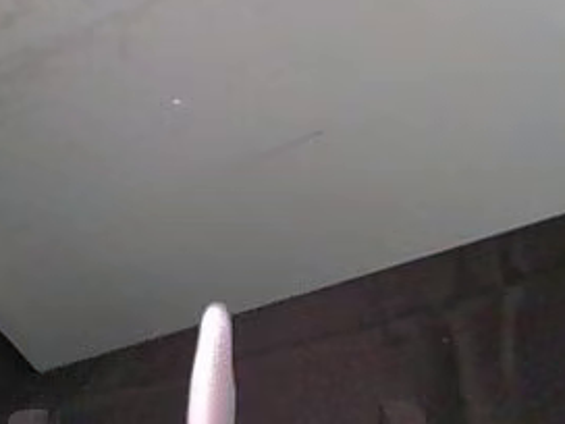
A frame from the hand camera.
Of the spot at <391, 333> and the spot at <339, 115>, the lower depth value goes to the spot at <391, 333>.
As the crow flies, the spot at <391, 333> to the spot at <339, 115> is 0.378 m.
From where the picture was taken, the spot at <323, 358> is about 0.431 m away.
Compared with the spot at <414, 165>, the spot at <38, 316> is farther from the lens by 0.229 m.
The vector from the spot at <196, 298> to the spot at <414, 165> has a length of 0.305 m.
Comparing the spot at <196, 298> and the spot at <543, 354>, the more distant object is the spot at <196, 298>.
